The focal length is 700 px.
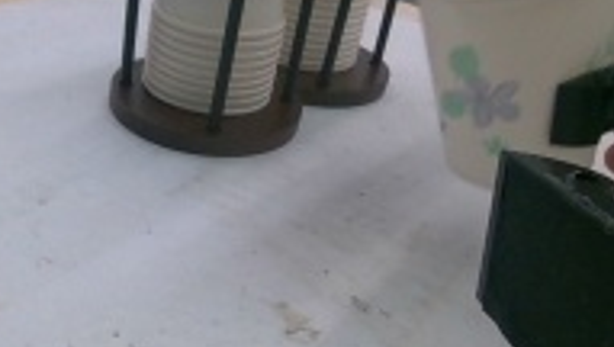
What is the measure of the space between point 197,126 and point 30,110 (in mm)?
91

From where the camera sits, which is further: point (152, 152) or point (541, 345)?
point (152, 152)

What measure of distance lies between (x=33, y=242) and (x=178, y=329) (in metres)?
0.071

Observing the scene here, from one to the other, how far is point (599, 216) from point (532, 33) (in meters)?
0.159

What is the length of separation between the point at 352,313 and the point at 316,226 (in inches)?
2.22

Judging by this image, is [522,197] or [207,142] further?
[207,142]

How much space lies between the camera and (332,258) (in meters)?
0.299

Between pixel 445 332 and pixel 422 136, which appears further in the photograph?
pixel 422 136

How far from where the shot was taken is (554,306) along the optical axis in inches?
3.82

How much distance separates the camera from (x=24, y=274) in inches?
9.64

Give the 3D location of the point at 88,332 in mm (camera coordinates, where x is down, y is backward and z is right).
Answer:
(55, -229, -74)

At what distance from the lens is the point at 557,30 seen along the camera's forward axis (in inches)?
9.32

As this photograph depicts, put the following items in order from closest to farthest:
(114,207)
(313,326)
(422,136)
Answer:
(313,326), (114,207), (422,136)

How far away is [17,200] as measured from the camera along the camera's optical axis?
28.2cm

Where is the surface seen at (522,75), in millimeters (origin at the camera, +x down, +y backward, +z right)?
(-32, -245, 68)

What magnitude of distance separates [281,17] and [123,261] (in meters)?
0.162

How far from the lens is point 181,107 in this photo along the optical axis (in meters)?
0.362

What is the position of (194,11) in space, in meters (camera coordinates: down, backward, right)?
(-0.080, -0.339, -0.055)

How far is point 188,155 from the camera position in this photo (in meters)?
0.348

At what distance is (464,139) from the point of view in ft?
0.883

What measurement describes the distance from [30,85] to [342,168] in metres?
0.181

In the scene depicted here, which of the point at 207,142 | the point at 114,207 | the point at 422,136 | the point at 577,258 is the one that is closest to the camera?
the point at 577,258

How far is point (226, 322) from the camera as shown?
9.85 inches
